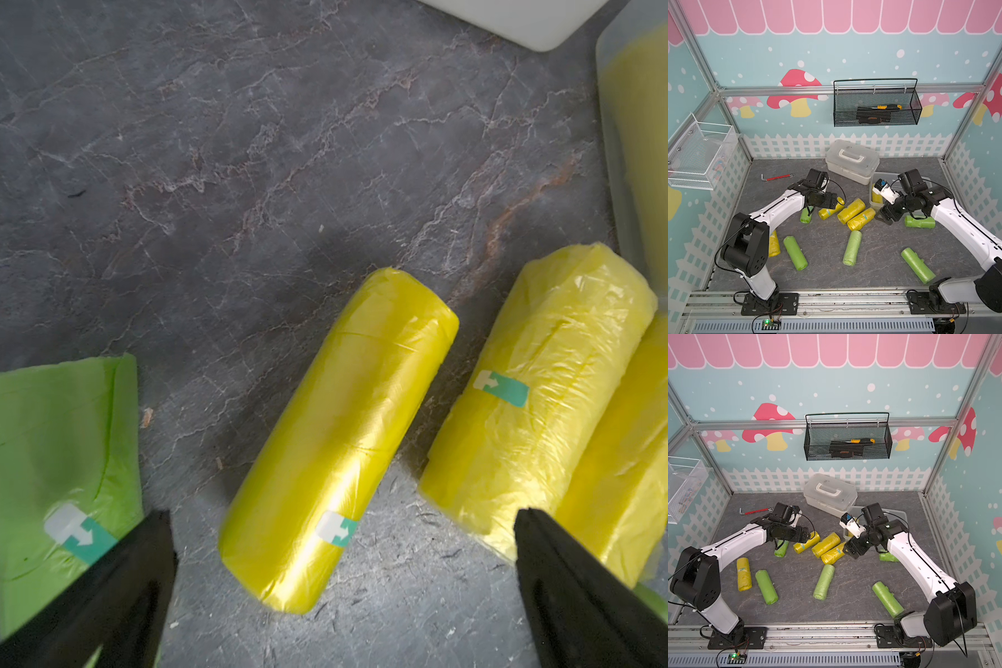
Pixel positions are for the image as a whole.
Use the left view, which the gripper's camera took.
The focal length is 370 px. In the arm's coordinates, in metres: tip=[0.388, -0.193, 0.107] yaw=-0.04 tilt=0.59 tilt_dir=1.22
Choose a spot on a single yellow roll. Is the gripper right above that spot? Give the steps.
Single yellow roll: pixel (338, 432)
Going straight down, the gripper lands at: (314, 478)
Offset right in the image ≈ 0.010 m
Offset up in the image ≈ 0.015 m
Image right, in the arm's axes = (cos(yaw), sin(yaw)) = (cos(-0.04), sin(-0.04)) = (0.999, -0.040)
Image up, in the arm's axes = (-sin(yaw), cos(yaw)) = (0.040, 0.999)
Move = offset right × image right + offset up × image up = 0.010 × (0.999, -0.040) + 0.015 × (0.040, 0.999) = (0.011, 0.015) m
Goal = tip + move = (0.388, -0.193) + (0.011, 0.015) = (0.399, -0.178) m
Distance to move = √(0.011² + 0.015²) = 0.019 m
Lined up (within 0.02 m)? 0.019 < 0.02, so yes
